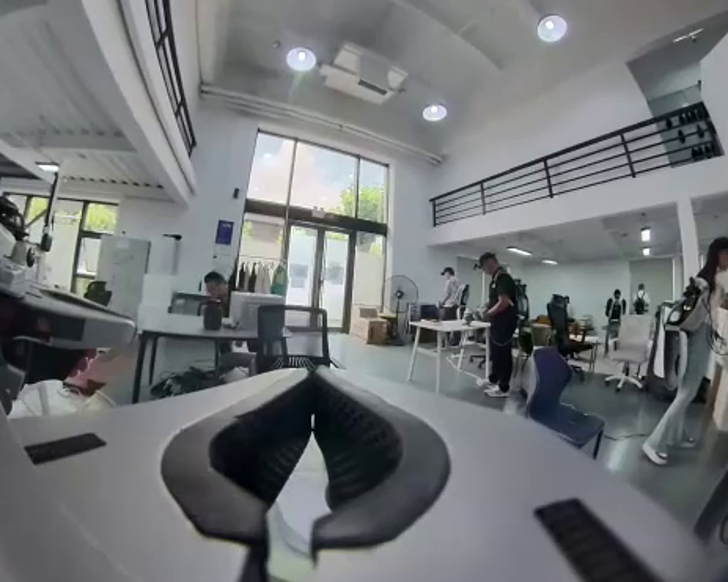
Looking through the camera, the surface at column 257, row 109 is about 4.02 m away.
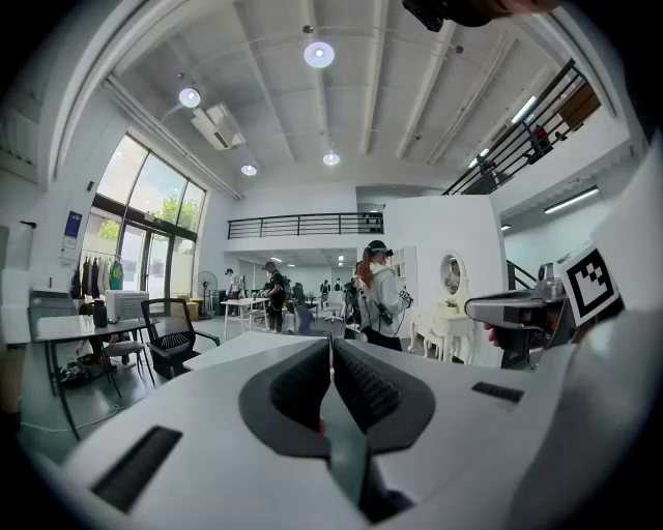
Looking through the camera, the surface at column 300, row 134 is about 4.73 m away.
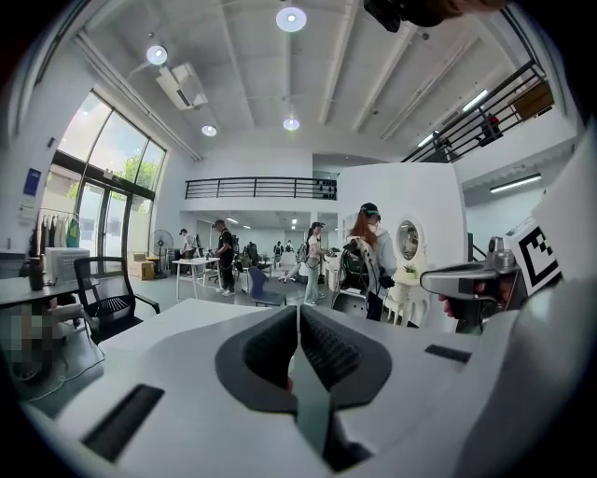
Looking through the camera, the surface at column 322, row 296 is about 3.31 m away.
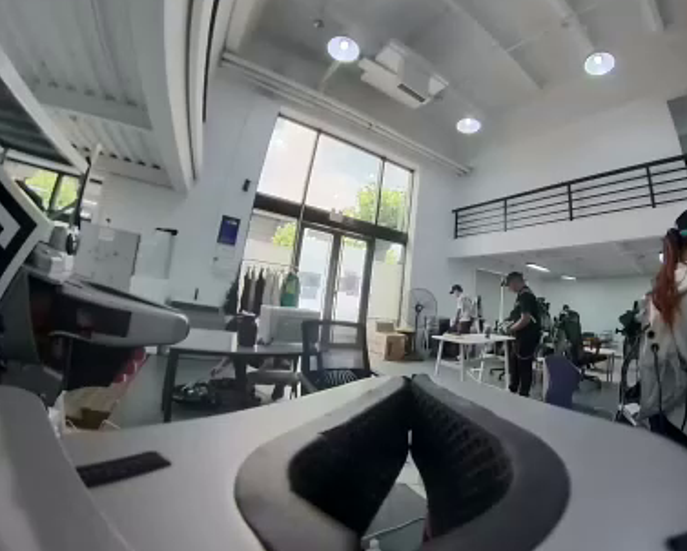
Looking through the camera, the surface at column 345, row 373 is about 2.04 m away.
